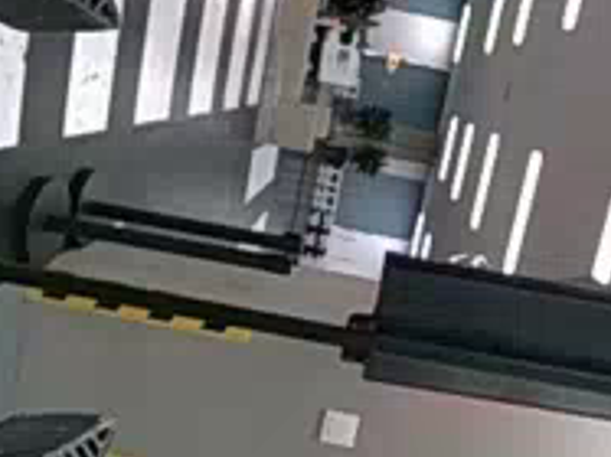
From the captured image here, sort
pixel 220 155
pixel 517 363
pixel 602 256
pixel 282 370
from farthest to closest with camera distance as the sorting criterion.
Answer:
pixel 220 155, pixel 602 256, pixel 282 370, pixel 517 363

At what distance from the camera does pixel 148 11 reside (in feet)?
10.27

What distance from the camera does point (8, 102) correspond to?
2.14m

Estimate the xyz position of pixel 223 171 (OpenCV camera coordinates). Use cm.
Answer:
(-60.4, -43.6, 544.8)

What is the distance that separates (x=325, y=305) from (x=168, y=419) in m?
0.68

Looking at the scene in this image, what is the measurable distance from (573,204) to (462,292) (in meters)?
3.74

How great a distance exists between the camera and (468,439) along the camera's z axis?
2443 mm

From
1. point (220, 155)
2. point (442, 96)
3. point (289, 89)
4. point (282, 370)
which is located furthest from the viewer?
point (442, 96)

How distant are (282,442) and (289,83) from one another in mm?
4847

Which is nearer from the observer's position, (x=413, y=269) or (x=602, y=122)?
(x=413, y=269)

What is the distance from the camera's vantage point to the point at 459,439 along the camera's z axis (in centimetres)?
244.6

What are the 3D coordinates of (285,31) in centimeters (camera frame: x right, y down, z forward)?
(-16.8, -185.1, 663.5)

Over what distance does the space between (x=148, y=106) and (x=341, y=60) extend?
17.146 feet

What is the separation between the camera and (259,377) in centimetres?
247.6

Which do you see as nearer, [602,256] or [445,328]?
[445,328]

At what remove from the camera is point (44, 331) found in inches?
99.40

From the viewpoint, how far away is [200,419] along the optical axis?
8.283 ft

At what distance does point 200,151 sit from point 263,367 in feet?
7.85

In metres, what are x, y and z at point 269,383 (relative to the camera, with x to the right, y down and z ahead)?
(-0.118, 0.538, 2.478)

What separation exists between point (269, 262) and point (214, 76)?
238.8 centimetres

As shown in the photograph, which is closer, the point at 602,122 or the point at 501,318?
the point at 501,318

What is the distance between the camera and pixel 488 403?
241.9 cm

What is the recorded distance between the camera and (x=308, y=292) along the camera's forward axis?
106.41 inches
